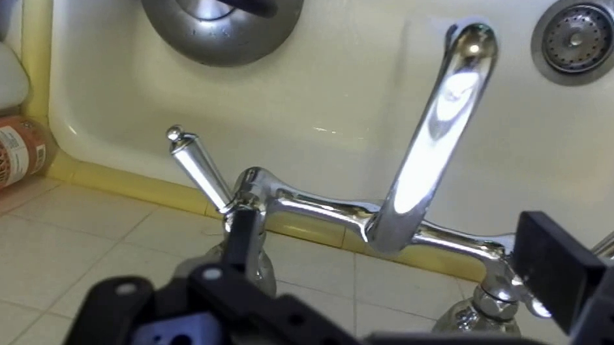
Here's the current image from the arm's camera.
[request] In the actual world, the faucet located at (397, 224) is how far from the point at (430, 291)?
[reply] approx 7.2 inches
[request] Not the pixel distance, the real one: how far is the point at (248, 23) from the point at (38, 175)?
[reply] ~11.0 inches
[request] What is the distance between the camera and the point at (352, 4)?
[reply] Close to 23.7 inches.
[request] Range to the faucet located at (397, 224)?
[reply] It's 12.5 inches away.
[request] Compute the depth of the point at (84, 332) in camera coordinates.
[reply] Around 3.6 inches.
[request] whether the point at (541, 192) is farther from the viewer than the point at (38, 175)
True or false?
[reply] true
